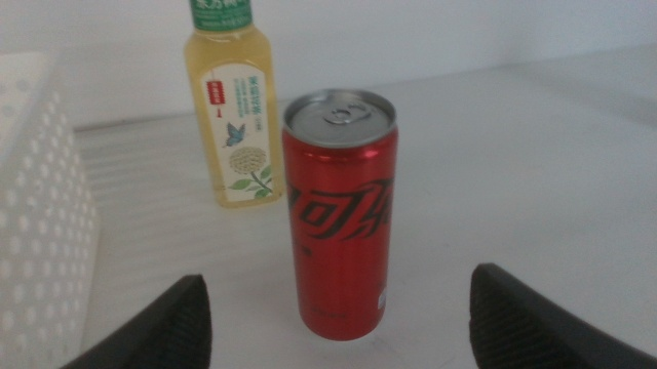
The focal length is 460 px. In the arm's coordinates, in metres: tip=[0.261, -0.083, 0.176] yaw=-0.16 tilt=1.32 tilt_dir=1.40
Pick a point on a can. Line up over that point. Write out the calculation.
Can: pixel (341, 205)
Where the gripper would land: below the image
Offset right in the image ≈ 0.003 m
Offset up in the image ≈ 0.094 m
Image right, in the arm's axes = (cos(yaw), sin(yaw)) = (cos(-0.16), sin(-0.16)) = (0.987, -0.159)
Image up, in the arm's axes = (-sin(yaw), cos(yaw)) = (0.159, 0.987)
Move = offset right × image right + offset up × image up = 0.003 × (0.987, -0.159) + 0.094 × (0.159, 0.987) = (0.018, 0.092) m
Goal = tip + move = (0.261, -0.083) + (0.018, 0.092) = (0.279, 0.009) m
Length of the move = √(0.018² + 0.092²) = 0.094 m
Lined up before moving (within 0.02 m)? 0.094 ≥ 0.02, so no
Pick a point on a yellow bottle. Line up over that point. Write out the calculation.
Yellow bottle: pixel (235, 113)
Where the gripper would land: below the image
Offset right in the image ≈ -0.070 m
Offset up in the image ≈ 0.229 m
Image right, in the arm's axes = (cos(yaw), sin(yaw)) = (cos(-0.16), sin(-0.16)) = (0.987, -0.159)
Image up, in the arm's axes = (-sin(yaw), cos(yaw)) = (0.159, 0.987)
Move = offset right × image right + offset up × image up = -0.070 × (0.987, -0.159) + 0.229 × (0.159, 0.987) = (-0.033, 0.237) m
Goal = tip + move = (0.261, -0.083) + (-0.033, 0.237) = (0.228, 0.154) m
Length of the move = √((-0.033)² + 0.237²) = 0.239 m
Lined up before moving (within 0.02 m)? 0.239 ≥ 0.02, so no
